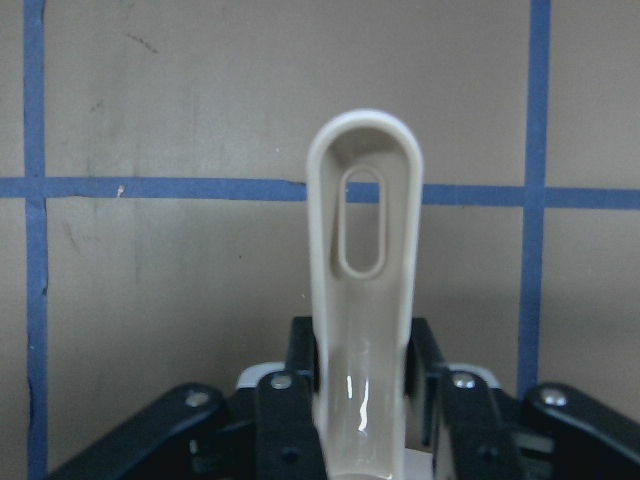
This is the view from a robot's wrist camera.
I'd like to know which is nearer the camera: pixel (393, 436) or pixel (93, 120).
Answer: pixel (393, 436)
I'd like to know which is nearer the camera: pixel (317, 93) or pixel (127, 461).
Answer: pixel (127, 461)
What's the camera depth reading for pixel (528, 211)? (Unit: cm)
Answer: 21.7
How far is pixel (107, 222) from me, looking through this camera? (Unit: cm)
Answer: 21.9
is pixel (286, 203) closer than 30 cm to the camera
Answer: Yes.
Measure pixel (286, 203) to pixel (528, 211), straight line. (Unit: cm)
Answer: 11.4
